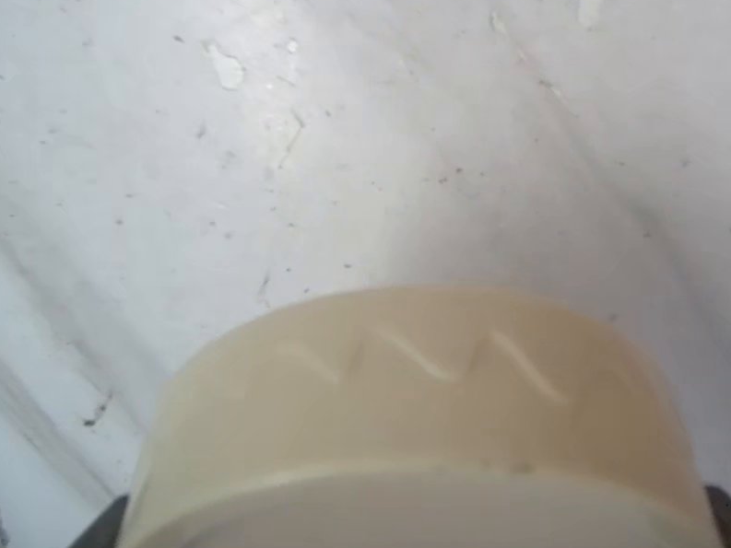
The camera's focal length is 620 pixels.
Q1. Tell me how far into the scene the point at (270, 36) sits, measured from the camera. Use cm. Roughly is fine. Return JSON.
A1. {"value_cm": 12}

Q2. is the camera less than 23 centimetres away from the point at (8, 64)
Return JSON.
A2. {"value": true}

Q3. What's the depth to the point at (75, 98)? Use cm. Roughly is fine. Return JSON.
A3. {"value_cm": 14}

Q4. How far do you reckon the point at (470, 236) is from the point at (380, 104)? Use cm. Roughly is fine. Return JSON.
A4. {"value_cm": 3}

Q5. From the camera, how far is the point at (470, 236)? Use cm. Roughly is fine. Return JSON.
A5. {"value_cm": 13}

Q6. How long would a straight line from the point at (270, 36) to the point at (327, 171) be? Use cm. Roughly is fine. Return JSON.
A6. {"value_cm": 3}

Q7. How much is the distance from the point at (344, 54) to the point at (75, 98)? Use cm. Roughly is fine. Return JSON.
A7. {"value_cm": 6}

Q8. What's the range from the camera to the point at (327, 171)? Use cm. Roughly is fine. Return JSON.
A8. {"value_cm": 13}

